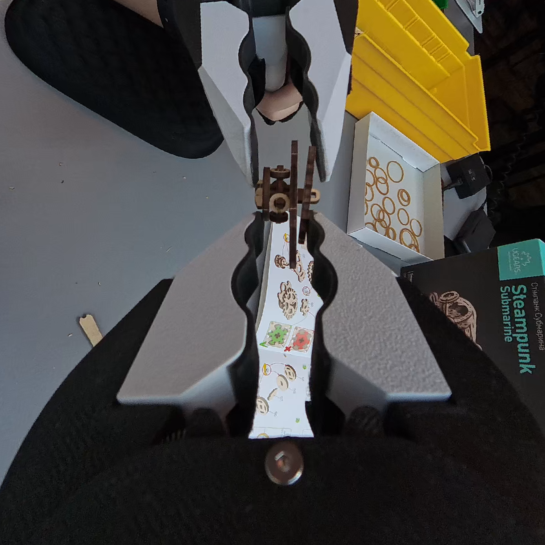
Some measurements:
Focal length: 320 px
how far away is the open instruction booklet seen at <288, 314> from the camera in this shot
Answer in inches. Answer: 12.6 inches.
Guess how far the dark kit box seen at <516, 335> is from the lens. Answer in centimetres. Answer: 30.2 centimetres.
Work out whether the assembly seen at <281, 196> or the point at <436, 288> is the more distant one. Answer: The point at <436, 288>.
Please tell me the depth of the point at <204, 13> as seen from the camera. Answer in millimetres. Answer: 152 millimetres.
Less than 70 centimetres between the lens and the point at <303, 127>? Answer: Yes.
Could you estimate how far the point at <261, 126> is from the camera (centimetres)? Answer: 35.8 centimetres.
